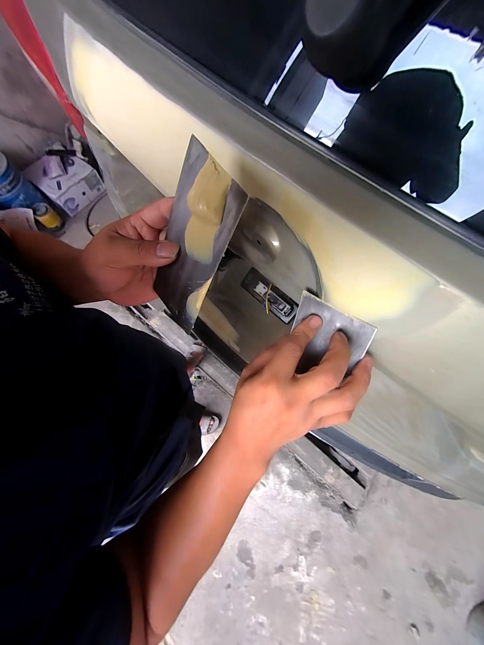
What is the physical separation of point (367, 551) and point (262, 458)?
4.680ft

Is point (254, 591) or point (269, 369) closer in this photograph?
point (269, 369)

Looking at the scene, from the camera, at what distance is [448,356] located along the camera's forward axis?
18.0cm

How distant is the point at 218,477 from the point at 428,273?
0.820 ft

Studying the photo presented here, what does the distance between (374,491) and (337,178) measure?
154.3 centimetres

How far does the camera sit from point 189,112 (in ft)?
0.67

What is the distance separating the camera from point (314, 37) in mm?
113

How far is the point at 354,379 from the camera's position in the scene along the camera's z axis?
0.651 feet

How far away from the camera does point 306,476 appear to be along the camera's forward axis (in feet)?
3.79

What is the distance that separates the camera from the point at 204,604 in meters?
0.99

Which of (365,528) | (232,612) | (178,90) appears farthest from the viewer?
(365,528)

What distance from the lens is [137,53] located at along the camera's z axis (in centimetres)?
22.0

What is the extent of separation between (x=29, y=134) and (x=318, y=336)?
82.74 inches

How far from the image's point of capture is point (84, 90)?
290 millimetres

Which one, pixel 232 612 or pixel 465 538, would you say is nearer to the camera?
pixel 232 612

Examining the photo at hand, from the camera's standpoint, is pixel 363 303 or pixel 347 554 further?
pixel 347 554

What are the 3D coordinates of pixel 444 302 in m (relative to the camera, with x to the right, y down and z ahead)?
(0.147, -0.015, 0.162)

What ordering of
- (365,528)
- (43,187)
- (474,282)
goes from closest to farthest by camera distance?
(474,282) < (365,528) < (43,187)

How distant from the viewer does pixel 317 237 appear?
0.19 m

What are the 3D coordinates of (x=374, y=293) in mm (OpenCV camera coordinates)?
(111, -24, 187)

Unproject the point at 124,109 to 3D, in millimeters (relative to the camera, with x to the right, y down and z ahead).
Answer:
(-134, -245, 255)

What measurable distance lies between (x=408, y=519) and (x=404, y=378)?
4.891 ft

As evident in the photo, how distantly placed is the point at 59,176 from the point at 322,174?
190.0 cm
